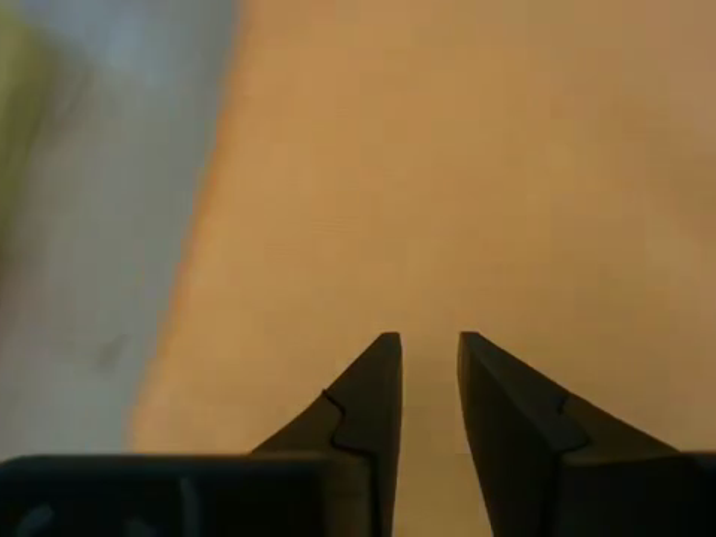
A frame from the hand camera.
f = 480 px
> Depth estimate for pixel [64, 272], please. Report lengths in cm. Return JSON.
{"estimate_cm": 17.1}
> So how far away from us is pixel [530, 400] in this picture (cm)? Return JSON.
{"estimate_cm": 7.1}
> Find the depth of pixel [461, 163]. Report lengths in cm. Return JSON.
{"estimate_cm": 13.5}
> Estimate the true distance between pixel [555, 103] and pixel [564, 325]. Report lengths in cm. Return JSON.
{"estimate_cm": 6.1}
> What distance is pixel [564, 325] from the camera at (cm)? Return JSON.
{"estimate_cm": 11.7}
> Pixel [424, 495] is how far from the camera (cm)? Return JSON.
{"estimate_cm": 11.9}
